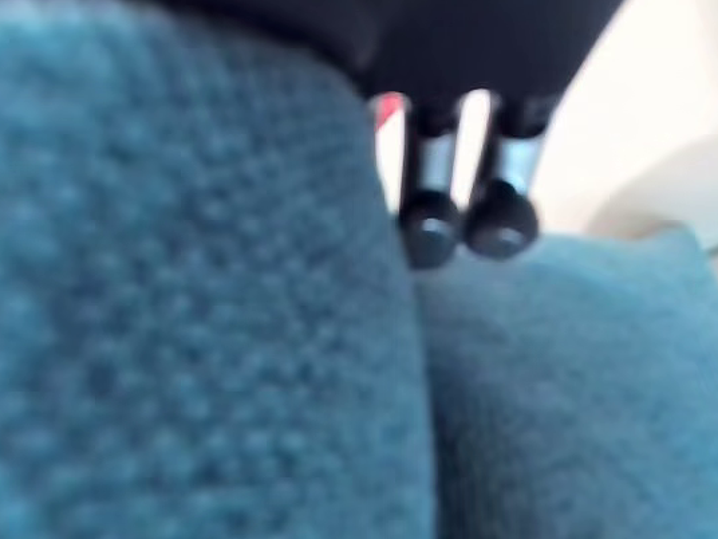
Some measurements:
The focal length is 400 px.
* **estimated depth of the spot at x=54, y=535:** 3 centimeters
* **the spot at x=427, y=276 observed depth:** 12 centimeters
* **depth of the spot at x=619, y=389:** 10 centimeters
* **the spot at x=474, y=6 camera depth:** 6 centimeters
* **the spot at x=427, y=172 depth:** 10 centimeters
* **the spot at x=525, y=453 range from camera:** 8 centimeters
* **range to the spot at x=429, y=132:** 9 centimeters
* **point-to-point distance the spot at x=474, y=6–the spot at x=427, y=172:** 4 centimeters
